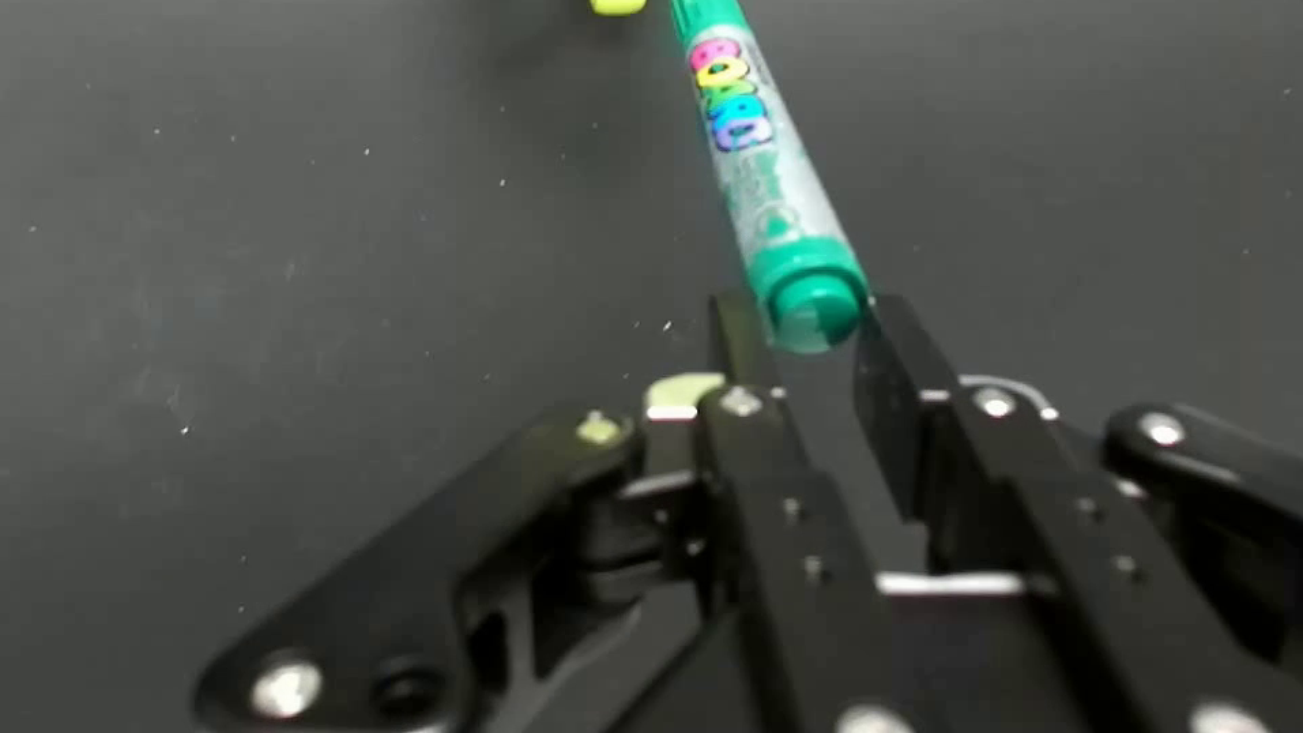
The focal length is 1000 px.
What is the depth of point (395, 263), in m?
0.423
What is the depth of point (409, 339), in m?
0.431
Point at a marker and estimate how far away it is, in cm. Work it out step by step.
Location: (760, 149)
Opposite edges: (717, 177), (803, 142)
Size in pixels = sqrt((803 - 717)^2 + (177 - 142)^2) = 93 px
Real size: about 1.8 cm
Depth = focal length * real size / size in pixels = 1000 * 1.8 / 93 = 19.4 cm
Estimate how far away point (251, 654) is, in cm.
8.5
